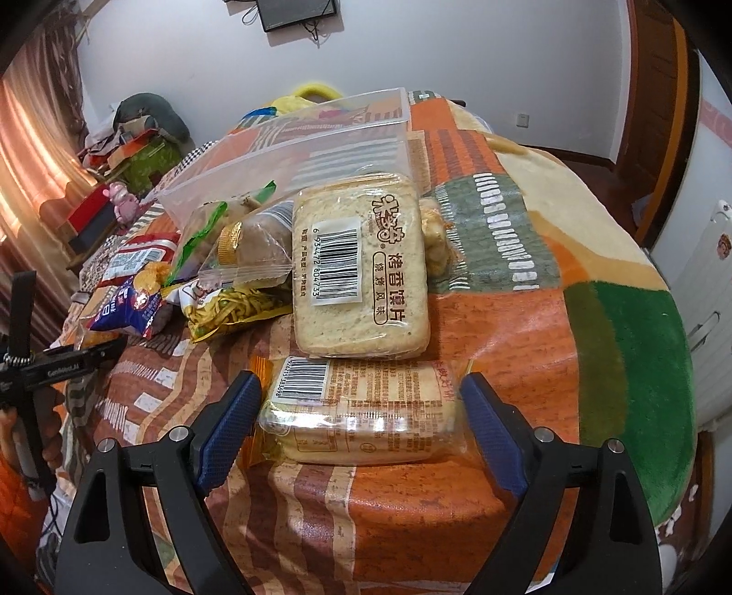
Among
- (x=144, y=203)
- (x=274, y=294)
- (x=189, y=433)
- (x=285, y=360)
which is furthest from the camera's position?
(x=144, y=203)

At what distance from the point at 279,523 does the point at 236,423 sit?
2.00 inches

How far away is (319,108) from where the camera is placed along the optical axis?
28.6cm

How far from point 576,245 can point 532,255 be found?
48mm

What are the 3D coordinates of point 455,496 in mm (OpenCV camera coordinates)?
(34, 67, 78)

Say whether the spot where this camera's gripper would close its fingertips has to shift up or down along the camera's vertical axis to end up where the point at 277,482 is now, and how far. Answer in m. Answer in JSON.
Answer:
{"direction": "down", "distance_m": 0.032}

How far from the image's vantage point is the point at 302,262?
116 mm

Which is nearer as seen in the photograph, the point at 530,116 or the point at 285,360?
the point at 285,360

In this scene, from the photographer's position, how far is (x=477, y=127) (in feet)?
1.545

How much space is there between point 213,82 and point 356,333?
192.9cm

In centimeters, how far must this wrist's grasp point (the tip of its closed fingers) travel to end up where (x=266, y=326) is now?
6.3

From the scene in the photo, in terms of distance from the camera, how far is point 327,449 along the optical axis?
3.66 inches

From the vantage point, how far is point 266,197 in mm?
214

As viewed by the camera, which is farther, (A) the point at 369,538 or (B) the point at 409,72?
(B) the point at 409,72

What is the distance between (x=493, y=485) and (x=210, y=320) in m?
0.151

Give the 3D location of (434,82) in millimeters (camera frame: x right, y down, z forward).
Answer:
(433, -1253, 1193)

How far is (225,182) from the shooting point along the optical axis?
21.8 cm

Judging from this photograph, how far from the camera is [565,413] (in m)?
0.092

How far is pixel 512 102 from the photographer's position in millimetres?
1197

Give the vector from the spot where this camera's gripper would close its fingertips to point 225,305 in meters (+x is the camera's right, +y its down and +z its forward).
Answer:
(-0.073, -0.035, 0.014)

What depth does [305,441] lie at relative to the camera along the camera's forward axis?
0.093 m

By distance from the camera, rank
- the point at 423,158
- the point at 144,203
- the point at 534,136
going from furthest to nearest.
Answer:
the point at 534,136 → the point at 144,203 → the point at 423,158

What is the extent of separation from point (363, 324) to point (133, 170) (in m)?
1.865

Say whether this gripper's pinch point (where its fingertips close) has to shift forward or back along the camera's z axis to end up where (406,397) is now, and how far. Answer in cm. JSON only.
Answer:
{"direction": "back", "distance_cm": 3.3}

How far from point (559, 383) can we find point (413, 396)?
2.75 inches

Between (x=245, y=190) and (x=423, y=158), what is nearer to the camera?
(x=245, y=190)

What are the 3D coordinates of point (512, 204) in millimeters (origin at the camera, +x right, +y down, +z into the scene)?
(110, -70, 171)
